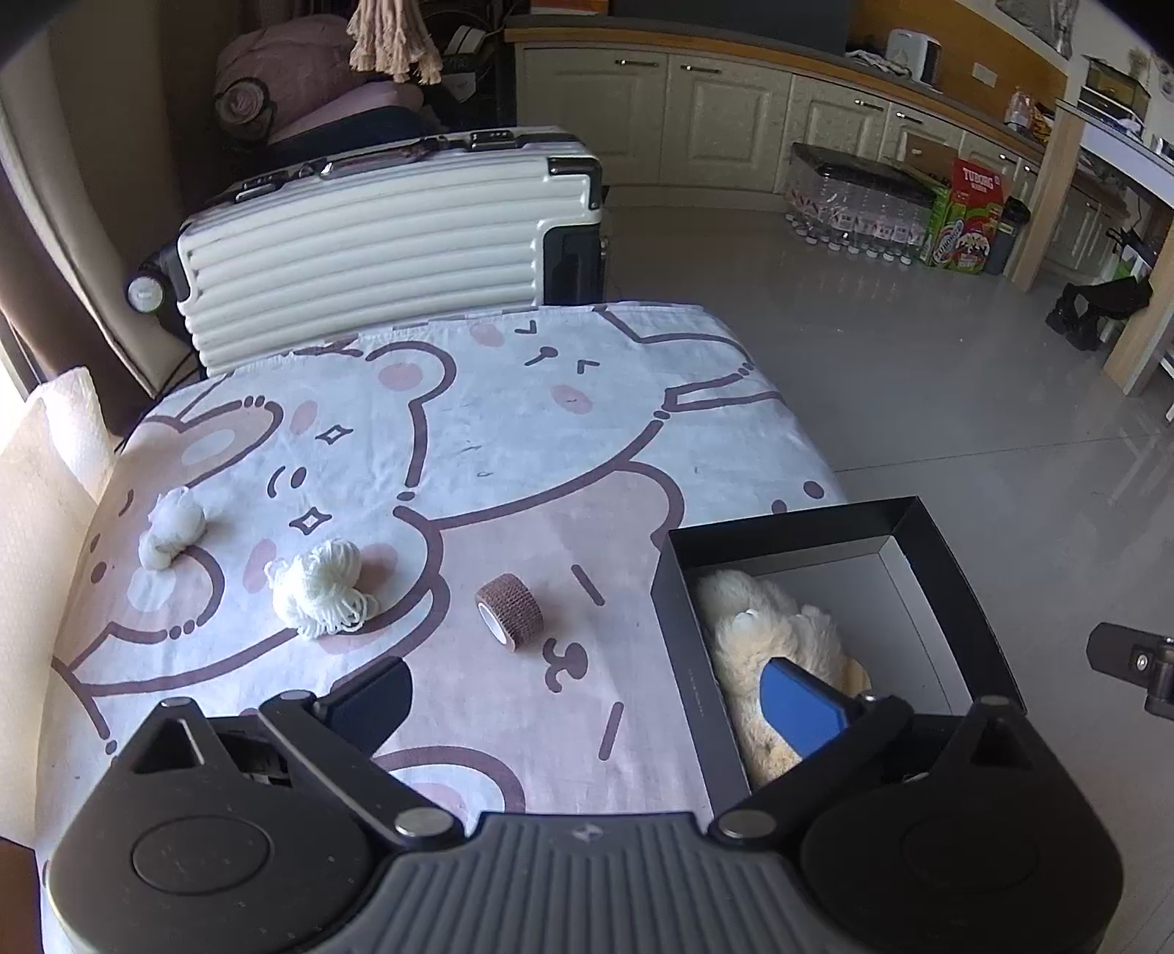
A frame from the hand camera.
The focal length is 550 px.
The estimated depth of the brown bandage roll from the camera is 12.3 inches.
Comparing the fluffy cream plush with the black open box, the object at greater depth is the black open box.
The depth at the smaller white ball is 14.0 inches.
The real width of the brown bandage roll is roughly 1.3 inches.
The distance of the cream hard-shell suitcase at (381, 250) from the black open box at (910, 514) is about 21.4 inches.
